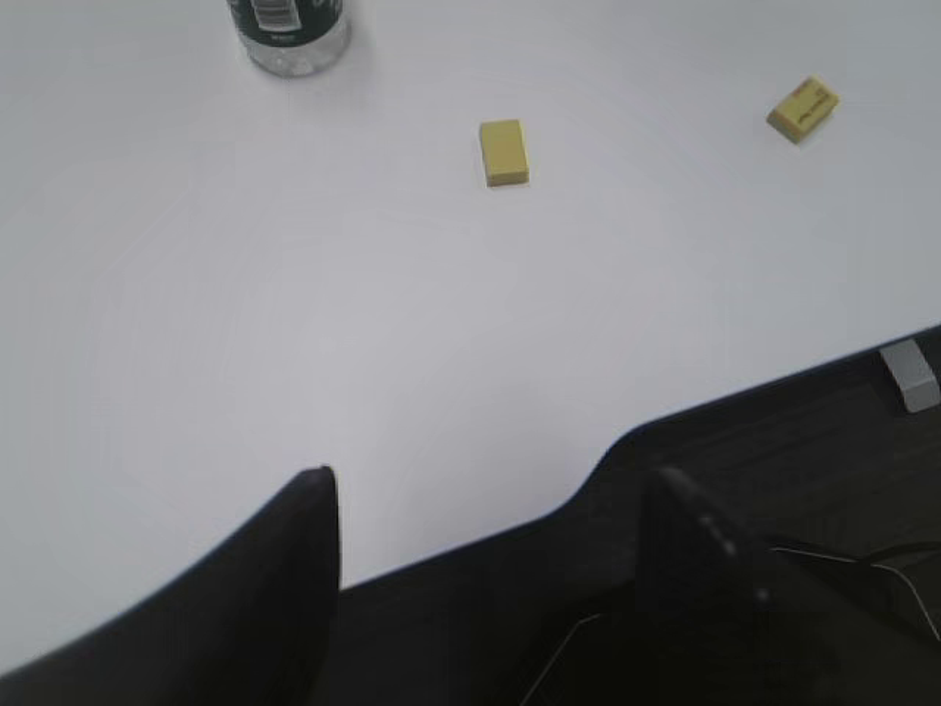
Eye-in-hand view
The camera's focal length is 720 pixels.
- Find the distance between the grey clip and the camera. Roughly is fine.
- 1.08 m.
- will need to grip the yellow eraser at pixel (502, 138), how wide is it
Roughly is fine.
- 0.02 m.
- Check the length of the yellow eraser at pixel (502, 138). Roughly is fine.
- 0.03 m.
